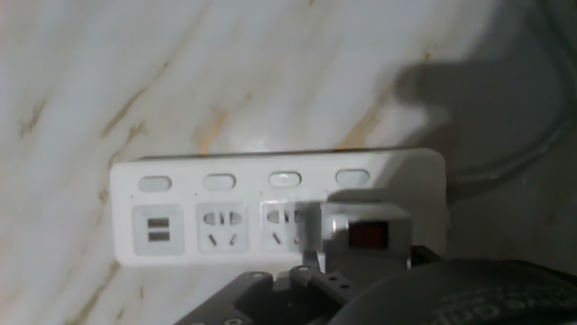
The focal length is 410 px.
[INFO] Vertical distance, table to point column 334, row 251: 10 centimeters.
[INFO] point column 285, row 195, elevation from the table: 3 centimeters.
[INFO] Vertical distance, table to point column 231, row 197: 3 centimeters.
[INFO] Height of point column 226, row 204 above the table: 3 centimeters.
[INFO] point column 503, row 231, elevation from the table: 0 centimeters.
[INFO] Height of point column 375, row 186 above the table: 3 centimeters.
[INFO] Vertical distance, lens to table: 29 centimeters.
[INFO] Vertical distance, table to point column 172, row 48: 0 centimeters.
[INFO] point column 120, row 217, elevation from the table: 3 centimeters.
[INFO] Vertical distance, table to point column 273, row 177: 3 centimeters.
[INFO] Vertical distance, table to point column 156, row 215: 3 centimeters.
